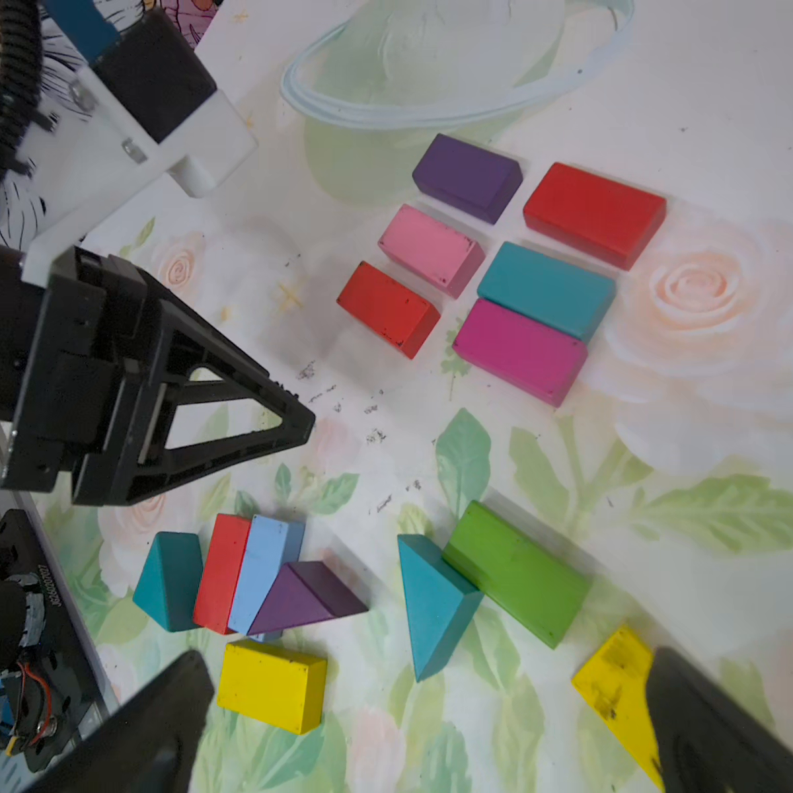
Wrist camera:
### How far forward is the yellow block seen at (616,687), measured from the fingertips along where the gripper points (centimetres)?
Roughly 4.4 cm ahead of the tips.

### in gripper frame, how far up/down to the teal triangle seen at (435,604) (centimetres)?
Go 6.4 cm down.

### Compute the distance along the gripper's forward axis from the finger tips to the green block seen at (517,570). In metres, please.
It's 0.081 m.

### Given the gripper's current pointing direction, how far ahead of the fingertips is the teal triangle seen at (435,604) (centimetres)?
Around 7.2 cm to go.

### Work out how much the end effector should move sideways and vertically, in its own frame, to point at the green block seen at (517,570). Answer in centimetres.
Go 3.8 cm right and 5.4 cm down.

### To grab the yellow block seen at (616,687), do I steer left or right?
Right, no doubt.

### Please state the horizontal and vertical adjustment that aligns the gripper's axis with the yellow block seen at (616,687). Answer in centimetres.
It's 7.0 cm right and 7.1 cm down.

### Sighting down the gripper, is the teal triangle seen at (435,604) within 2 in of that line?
no

